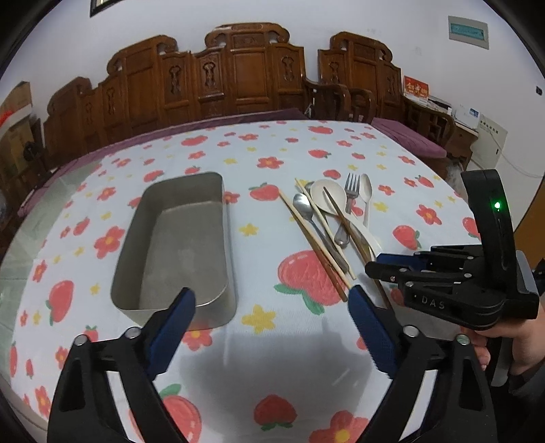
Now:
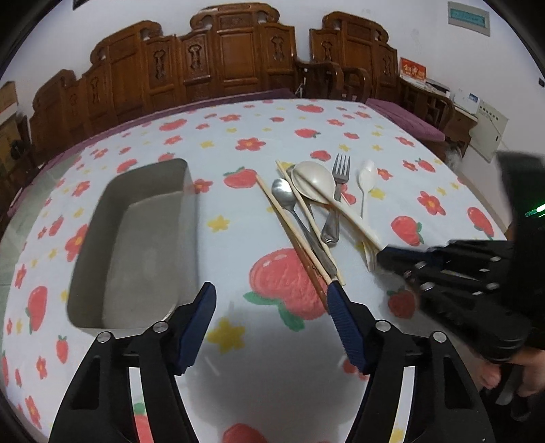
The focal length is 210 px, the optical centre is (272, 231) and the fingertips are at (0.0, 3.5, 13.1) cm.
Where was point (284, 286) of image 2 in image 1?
[306, 279]
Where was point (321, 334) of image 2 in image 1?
[339, 317]
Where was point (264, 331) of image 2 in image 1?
[291, 314]
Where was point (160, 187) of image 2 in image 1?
[193, 197]
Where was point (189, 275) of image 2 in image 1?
[228, 271]
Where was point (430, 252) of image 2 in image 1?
[416, 255]
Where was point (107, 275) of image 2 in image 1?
[144, 272]
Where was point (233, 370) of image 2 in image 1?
[266, 348]
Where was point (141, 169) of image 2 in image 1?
[177, 179]
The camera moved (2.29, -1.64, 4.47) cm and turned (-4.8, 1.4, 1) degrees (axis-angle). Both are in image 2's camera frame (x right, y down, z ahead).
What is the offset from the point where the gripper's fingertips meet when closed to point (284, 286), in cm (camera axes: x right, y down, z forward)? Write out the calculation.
In image 1: (306, 279)
Lens distortion: small
Without the rotation = (306, 279) rotated by (4.8, -1.4, -1) degrees = (301, 260)
Parallax in y = 260 - 286 = -26 px
Pixels from centre = 260 - 231 = 29 px
Depth = (focal length · move down - pixels from centre · move ahead) / parallax = (210 · (-1.64) - 29 · 4.47) / (-26) = (-344.4 - 129.63) / (-26) = -474.03 / (-26) = 18.2 cm
Right of the camera = (x - centre x) · depth / focal length = (284 - 272) · 18.2 / 210 = 1.0 cm
Down from the camera = (y - centre y) · depth / focal length = (286 - 231) · 18.2 / 210 = 4.8 cm
From the fingertips = (right, down, depth) - fingertips = (1.0, 4.8, 18.2) - (0.0, 3.5, 13.1) = (1.0, 1.3, 5.1) cm
Would the fingertips close on that exact spot? no
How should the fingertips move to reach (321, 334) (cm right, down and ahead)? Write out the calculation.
In image 1: (339, 317)
Lens distortion: large, but it has little effect on this depth
Without the rotation = (339, 317) rotated by (4.8, -1.4, -1) degrees = (333, 295)
Parallax in y = 295 - 334 = -39 px
Pixels from centre = 295 - 231 = 64 px
Depth = (focal length · move down - pixels from centre · move ahead) / parallax = (210 · (-1.64) - 64 · 4.47) / (-39) = (-344.4 - 286.08) / (-39) = -630.48 / (-39) = 16.2 cm
Right of the camera ≈ 4.3 cm
Down from the camera ≈ 8.9 cm
From the fingertips = (right, down, depth) - fingertips = (4.3, 8.9, 16.2) - (0.0, 3.5, 13.1) = (4.3, 5.4, 3.1) cm
Would the fingertips close on that exact spot? no
